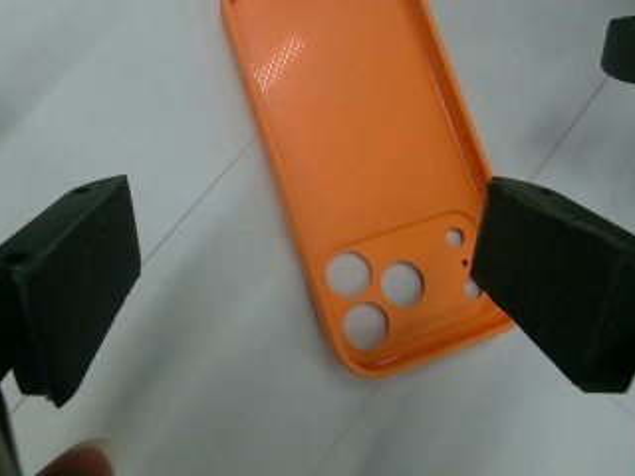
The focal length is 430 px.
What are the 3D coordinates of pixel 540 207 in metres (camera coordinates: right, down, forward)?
(0.042, -0.006, 0.086)

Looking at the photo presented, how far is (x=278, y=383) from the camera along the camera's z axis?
153 mm

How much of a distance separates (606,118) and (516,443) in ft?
0.456

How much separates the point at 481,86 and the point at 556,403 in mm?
129

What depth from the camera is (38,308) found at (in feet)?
0.208

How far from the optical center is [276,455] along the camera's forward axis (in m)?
0.150

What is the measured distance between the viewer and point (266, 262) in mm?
156

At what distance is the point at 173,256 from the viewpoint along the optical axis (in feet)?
0.485

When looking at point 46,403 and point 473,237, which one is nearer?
point 46,403

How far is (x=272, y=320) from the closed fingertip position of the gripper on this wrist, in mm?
59

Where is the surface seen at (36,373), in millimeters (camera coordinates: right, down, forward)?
(-46, 22, 66)

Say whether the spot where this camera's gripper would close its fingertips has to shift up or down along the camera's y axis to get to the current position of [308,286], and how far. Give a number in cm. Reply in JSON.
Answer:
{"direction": "down", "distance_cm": 2.2}

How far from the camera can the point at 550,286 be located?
0.085 m

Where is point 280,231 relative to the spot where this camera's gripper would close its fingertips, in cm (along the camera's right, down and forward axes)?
(-0.8, 0.2, 5.1)

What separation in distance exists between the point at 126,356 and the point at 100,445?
0.030 m

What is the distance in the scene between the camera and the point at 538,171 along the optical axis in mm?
183

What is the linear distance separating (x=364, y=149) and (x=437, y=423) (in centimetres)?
10.6

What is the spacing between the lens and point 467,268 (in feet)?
0.548

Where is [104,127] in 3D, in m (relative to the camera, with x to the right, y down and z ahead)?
(-0.076, -0.039, 0.147)

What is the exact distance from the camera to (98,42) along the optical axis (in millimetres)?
149

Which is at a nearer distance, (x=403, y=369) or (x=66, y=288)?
(x=66, y=288)

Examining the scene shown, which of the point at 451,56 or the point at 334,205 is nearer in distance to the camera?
the point at 334,205

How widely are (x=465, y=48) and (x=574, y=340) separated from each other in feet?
0.461

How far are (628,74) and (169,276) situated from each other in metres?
0.169

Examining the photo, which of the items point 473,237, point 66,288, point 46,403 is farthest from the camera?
point 473,237

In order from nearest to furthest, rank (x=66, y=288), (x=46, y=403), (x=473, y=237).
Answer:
(x=66, y=288) < (x=46, y=403) < (x=473, y=237)

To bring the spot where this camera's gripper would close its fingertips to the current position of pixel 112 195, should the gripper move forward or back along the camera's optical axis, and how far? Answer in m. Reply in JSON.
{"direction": "back", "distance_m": 0.021}
